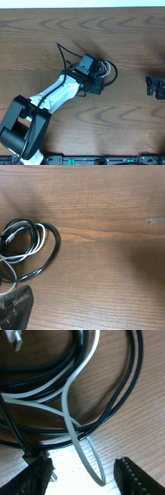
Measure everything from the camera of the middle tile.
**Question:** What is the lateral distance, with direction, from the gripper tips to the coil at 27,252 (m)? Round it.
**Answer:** Roughly 0.15 m left for the coil at 27,252.

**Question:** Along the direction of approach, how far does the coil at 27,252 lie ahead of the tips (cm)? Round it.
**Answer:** Something like 19 cm.

